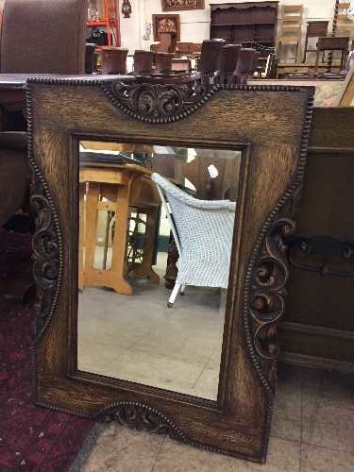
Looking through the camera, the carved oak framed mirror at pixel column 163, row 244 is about 1.56m away.
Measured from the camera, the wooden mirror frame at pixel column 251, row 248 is 1.44m away.
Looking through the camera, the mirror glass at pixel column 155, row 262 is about 1.57m away.
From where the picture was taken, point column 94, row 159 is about 1.52m away.
